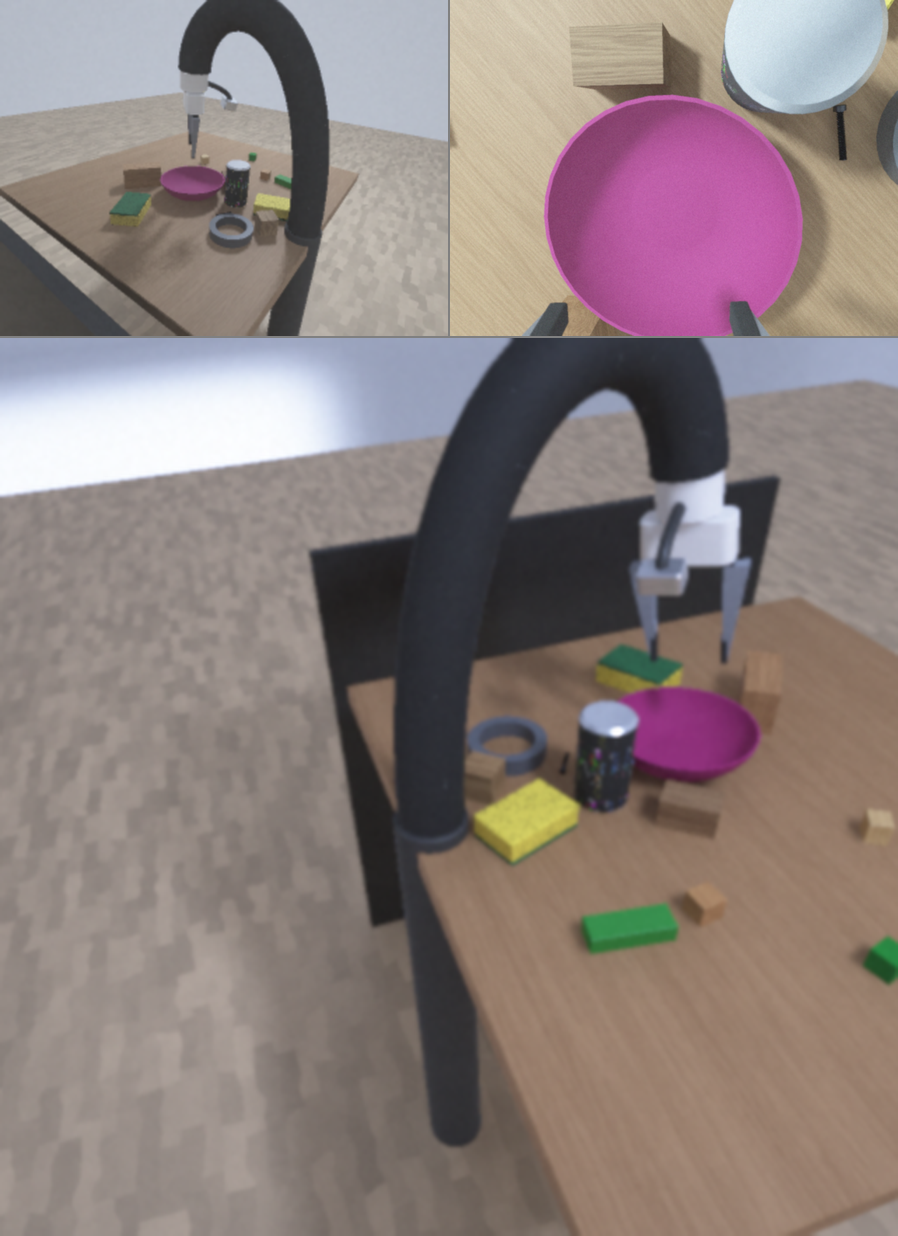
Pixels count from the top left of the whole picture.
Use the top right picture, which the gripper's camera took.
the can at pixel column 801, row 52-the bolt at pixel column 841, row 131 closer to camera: The can.
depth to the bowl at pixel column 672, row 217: 10.9 in.
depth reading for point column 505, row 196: 11.8 in.
